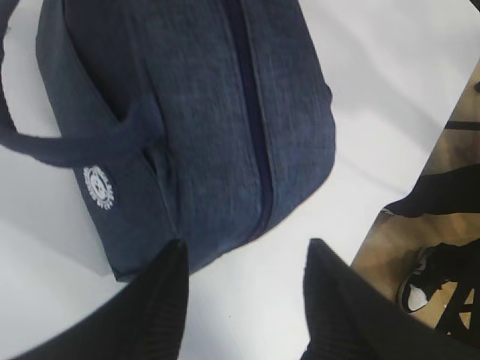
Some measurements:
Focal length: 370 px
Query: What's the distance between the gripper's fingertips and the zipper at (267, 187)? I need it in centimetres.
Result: The gap from the gripper tips to the zipper at (267, 187) is around 6.4 centimetres.
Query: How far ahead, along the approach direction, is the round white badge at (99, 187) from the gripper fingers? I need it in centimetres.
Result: The axial distance from the jaws to the round white badge at (99, 187) is 12.3 centimetres.
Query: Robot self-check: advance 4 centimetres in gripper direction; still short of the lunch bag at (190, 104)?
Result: yes
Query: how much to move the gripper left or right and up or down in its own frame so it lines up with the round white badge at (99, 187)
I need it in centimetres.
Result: The alignment correction needed for the round white badge at (99, 187) in the end effector's frame is 9.7 centimetres left and 2.7 centimetres down.
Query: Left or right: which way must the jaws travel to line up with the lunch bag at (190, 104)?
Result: Relative to the gripper, the lunch bag at (190, 104) is on the left.
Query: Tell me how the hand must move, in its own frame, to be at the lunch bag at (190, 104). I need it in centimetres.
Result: Measured from the fingertips in gripper coordinates, the lunch bag at (190, 104) lies 2.5 centimetres left, 3.9 centimetres up and 6.7 centimetres forward.
